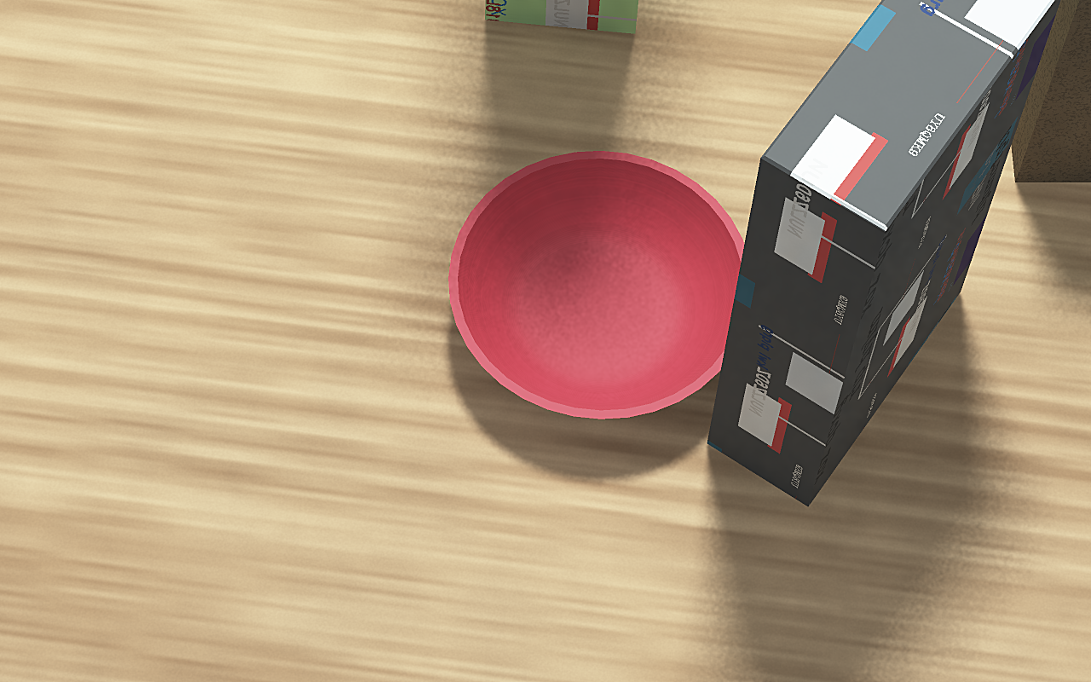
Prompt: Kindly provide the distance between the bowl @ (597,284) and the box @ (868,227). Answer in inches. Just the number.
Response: 7.8

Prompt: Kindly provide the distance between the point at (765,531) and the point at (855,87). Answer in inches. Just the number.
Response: 7.3

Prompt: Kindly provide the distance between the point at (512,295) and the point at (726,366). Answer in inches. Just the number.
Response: 3.9

